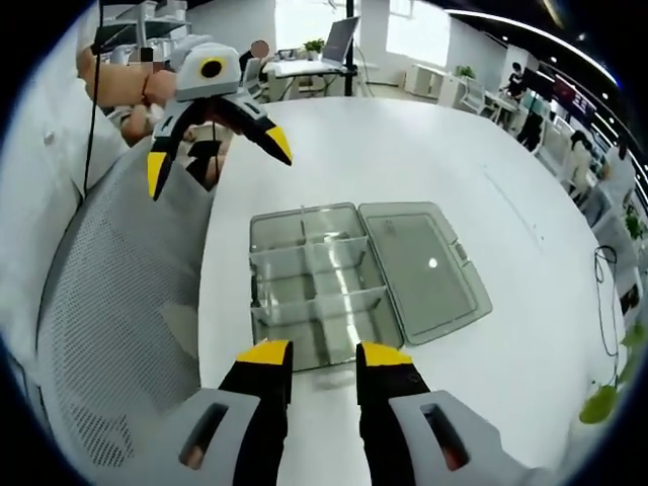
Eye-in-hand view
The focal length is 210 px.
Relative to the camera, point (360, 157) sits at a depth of 37.9 centimetres.
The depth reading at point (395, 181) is 33.6 centimetres.
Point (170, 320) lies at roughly 18.9 centimetres from the camera.
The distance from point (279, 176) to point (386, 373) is 33.4 centimetres.
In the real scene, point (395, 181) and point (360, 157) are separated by 9.0 centimetres, point to point.
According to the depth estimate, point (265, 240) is 24.2 centimetres from the camera.
